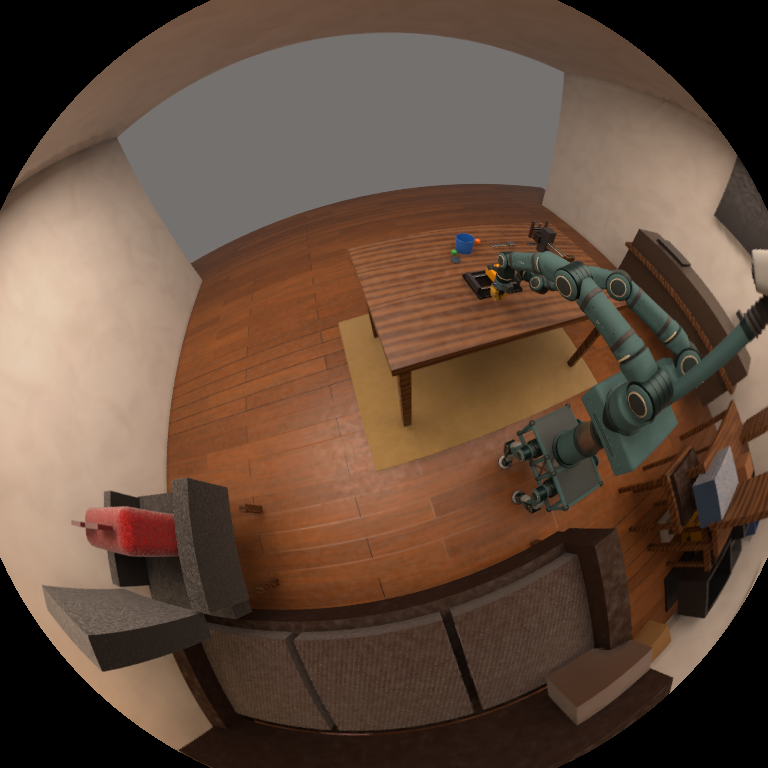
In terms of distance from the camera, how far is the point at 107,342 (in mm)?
1218

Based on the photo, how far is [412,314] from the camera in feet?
3.444

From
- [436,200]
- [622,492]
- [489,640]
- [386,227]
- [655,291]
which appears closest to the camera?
[489,640]

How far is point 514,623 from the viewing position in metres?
0.655

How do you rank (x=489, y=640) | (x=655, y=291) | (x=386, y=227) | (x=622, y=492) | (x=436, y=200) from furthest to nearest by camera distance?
(x=436, y=200)
(x=386, y=227)
(x=655, y=291)
(x=622, y=492)
(x=489, y=640)

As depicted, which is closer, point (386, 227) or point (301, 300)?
point (301, 300)

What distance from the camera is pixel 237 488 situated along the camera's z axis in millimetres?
1572

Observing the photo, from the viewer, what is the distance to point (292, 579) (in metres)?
1.251

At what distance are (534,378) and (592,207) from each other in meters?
3.349

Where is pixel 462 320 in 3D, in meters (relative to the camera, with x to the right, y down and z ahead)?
(0.330, -0.267, 1.010)

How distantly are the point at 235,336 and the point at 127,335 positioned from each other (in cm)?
119.1

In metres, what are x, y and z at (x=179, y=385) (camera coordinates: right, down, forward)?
(-2.181, 0.016, 2.096)

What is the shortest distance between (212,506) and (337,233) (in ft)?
10.953

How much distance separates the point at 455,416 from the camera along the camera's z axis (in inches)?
65.39

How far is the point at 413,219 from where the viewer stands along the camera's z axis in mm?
2981

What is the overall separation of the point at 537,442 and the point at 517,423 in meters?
0.522

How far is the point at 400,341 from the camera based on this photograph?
990 millimetres

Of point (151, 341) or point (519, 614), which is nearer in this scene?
point (519, 614)

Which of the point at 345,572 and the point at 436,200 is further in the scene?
the point at 436,200

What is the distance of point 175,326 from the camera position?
7.496 feet

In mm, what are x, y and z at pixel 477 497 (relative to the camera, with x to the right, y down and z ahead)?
(587, 713, 1412)

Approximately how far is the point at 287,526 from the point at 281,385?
3.563ft

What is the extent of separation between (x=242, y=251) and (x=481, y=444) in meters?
4.140
